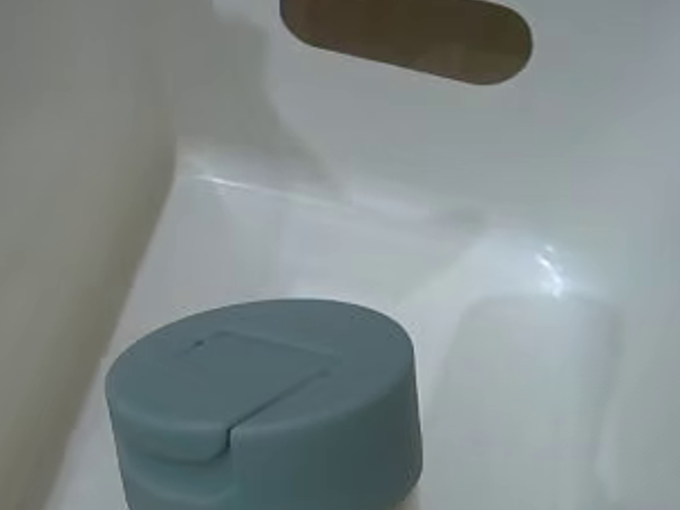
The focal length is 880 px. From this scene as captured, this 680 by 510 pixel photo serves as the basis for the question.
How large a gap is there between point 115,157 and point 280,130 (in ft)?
0.211

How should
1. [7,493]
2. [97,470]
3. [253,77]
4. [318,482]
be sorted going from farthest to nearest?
[253,77] → [97,470] → [7,493] → [318,482]

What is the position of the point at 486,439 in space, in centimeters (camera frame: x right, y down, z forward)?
(4.7, 6.0, 28.5)

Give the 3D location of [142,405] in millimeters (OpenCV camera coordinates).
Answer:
(-26, 20, 115)

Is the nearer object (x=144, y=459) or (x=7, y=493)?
(x=144, y=459)

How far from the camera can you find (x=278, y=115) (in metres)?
0.316

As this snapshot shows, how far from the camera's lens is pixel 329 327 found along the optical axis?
13.5 centimetres

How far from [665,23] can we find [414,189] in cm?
10.1

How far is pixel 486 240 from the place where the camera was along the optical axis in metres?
0.335

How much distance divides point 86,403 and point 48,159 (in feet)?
0.235

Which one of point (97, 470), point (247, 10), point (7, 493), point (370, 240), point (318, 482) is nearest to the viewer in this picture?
point (318, 482)

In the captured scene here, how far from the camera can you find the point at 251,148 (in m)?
0.327

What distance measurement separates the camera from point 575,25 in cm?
27.8

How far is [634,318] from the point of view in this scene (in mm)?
299

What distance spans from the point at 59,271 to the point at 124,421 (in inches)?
4.66

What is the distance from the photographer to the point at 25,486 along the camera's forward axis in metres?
0.235

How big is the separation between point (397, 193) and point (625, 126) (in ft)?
0.269

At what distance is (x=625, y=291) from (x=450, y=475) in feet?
0.300

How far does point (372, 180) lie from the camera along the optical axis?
0.331m

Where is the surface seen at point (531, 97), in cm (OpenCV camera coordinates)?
(6.2, -5.1, 30.0)

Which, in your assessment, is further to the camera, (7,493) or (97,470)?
(97,470)

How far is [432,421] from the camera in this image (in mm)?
286

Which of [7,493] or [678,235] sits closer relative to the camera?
[7,493]
